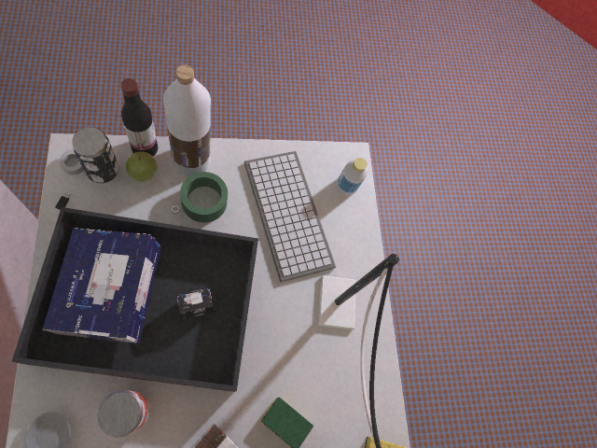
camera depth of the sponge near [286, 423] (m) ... 0.9
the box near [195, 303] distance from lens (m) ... 0.9
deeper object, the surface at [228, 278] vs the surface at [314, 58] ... surface at [314, 58]
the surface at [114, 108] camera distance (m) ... 1.9
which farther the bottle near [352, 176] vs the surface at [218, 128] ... surface at [218, 128]
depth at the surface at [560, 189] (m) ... 2.2
